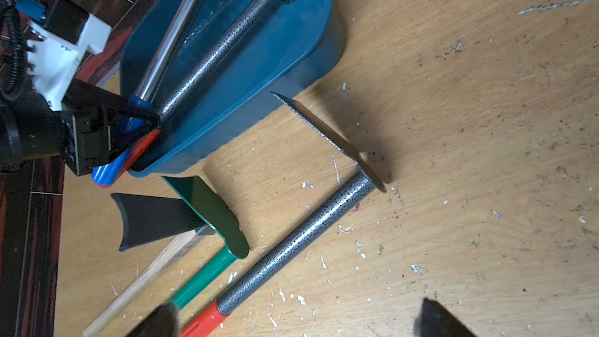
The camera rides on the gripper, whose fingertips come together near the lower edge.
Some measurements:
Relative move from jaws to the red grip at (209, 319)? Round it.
left: 0.10 meters, down: 0.21 meters, forward: 0.14 meters
